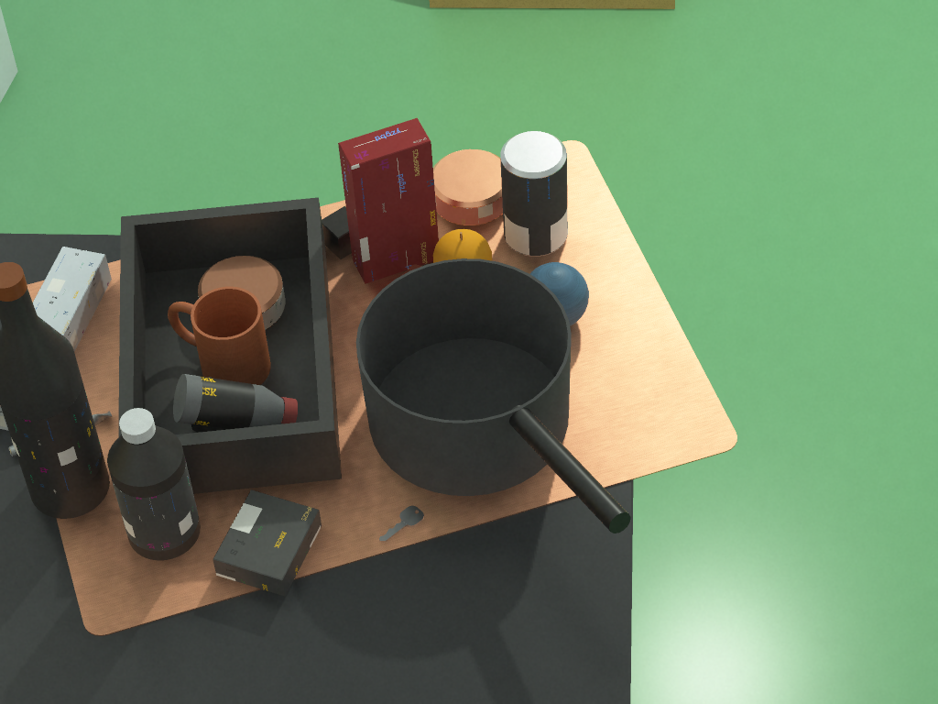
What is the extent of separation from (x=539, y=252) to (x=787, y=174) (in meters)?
1.261

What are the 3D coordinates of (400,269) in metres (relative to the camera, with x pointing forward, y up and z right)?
(2.259, 0.085, -0.070)

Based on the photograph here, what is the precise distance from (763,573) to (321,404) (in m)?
1.077

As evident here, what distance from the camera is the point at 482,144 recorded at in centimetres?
350.8

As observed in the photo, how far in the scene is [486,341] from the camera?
2194 millimetres

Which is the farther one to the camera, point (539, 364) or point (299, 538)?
point (539, 364)

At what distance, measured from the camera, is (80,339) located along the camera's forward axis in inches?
87.45

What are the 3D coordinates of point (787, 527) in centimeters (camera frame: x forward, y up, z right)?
(301.0, -23.9, 43.3)

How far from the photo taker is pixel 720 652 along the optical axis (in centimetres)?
288.7

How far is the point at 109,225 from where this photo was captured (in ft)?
11.246

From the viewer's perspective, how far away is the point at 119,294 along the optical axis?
2.261m

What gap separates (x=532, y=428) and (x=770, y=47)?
1.797 m

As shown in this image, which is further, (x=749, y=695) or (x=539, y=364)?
(x=749, y=695)

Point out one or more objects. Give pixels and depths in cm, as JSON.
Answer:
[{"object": "can", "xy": [534, 192], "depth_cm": 219.3}, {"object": "bottle", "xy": [229, 404], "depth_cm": 205.8}]

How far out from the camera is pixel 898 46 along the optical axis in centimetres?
361.2

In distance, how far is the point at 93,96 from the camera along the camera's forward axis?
3.617 meters

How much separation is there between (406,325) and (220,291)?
0.602 ft

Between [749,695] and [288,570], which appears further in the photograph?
[749,695]
